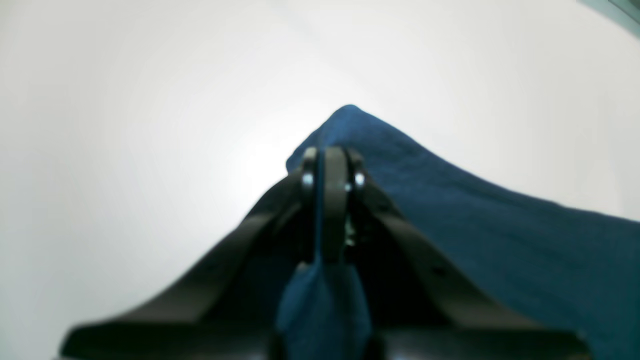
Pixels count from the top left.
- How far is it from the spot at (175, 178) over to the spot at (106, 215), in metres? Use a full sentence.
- The segment joining the spot at (175, 178) and the spot at (106, 215) has a length of 0.041 metres.
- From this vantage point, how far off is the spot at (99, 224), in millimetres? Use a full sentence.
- The spot at (99, 224) lies at roughly 150 millimetres from the camera.
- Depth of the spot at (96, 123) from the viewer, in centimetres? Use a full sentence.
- The distance between the lens and the spot at (96, 123) is 16.6 centimetres.
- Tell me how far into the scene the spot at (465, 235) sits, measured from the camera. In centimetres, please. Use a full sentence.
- Seen from the camera, the spot at (465, 235) lies at a depth of 18.5 centimetres.
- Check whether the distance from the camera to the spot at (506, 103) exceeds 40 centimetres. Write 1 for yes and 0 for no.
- 0
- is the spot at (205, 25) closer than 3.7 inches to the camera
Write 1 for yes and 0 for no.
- 0
